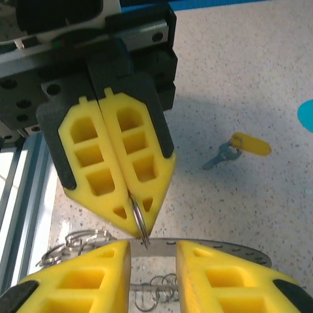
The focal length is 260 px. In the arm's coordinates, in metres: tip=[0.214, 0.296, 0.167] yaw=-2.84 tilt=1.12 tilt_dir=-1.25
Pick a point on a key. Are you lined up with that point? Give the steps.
Key: pixel (240, 147)
Spot straight below the gripper: (161, 311)
Error right in the image ≈ 0.102 m
Error up in the image ≈ 0.174 m
Image right, in the arm's axes = (cos(yaw), sin(yaw)) = (cos(-2.84), sin(-2.84)) = (-0.955, -0.297)
Image up, in the arm's axes = (-sin(yaw), cos(yaw)) = (0.297, -0.955)
Move = error right × image right + error up × image up = 0.102 × (-0.955, -0.297) + 0.174 × (0.297, -0.955) = (-0.046, -0.196) m
New position = tip + move = (0.214, 0.296) + (-0.046, -0.196) = (0.168, 0.100) m
Distance to move = √((-0.046)² + (-0.196)²) = 0.201 m
Lined up (within 0.02 m)? 0.201 ≥ 0.02, so no
